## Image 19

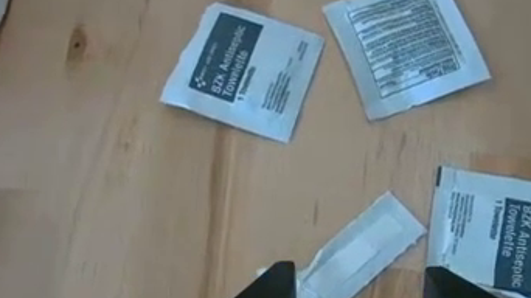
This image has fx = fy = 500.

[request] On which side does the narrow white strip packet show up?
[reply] right
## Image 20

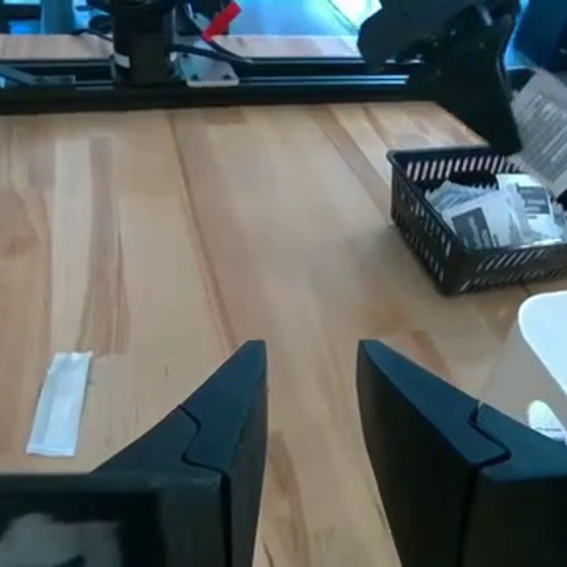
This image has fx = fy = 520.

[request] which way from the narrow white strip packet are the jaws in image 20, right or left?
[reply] right
